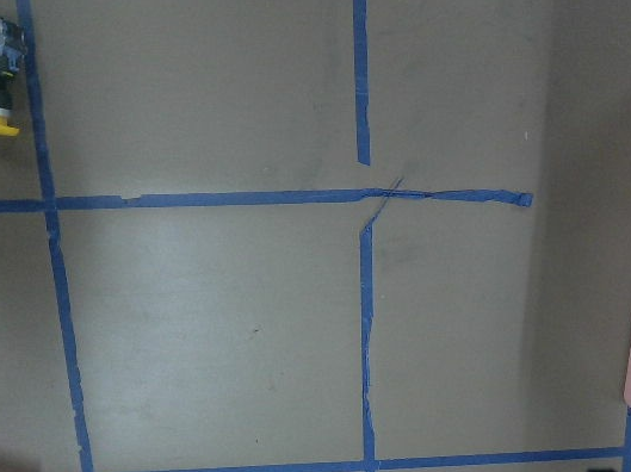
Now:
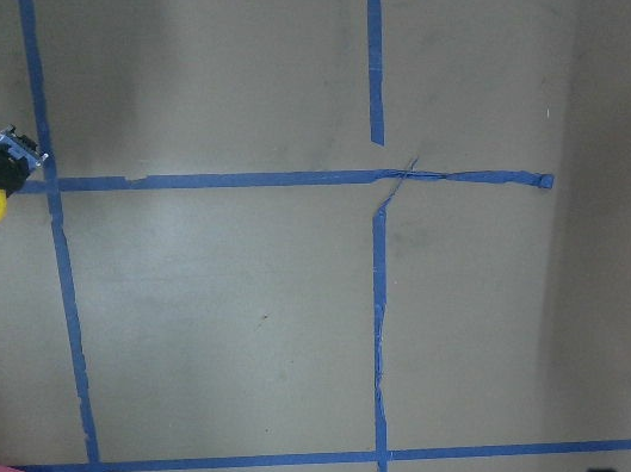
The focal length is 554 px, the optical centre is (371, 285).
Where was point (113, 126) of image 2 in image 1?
[110, 148]
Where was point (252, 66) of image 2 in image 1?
[243, 90]
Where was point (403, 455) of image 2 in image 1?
[391, 465]
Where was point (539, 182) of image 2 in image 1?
[519, 201]
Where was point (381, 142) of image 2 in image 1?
[367, 162]
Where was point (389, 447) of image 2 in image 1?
[377, 457]
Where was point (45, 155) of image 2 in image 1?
[44, 175]
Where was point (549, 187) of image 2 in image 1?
[528, 205]
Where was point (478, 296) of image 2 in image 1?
[462, 309]
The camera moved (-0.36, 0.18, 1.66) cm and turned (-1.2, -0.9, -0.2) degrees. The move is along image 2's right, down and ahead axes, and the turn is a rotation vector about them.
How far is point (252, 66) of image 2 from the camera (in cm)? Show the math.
In image 1: (243, 90)
Lens distortion: small
Corrected for the turn = (243, 90) rotated by (1.2, 0.9, 0.2) degrees = (252, 77)
Parallax in y = 77 - 66 = 11 px
Pixels from centre = 77 - 285 = -208 px
Depth = (focal length * move down - pixels from centre * move ahead) / parallax = (554 * 0.18 - (-208) * 1.66) / 11 = (99.72 - (-345.28)) / 11 = 445 / 11 = 40.5 cm
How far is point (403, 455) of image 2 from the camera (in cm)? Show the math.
In image 1: (391, 465)
Lens distortion: small
Corrected for the turn = (391, 465) rotated by (1.2, 0.9, 0.2) degrees = (399, 452)
Parallax in x = 399 - 403 = -4 px, too small to triangulate
Depth by eye ~ 48.1 cm
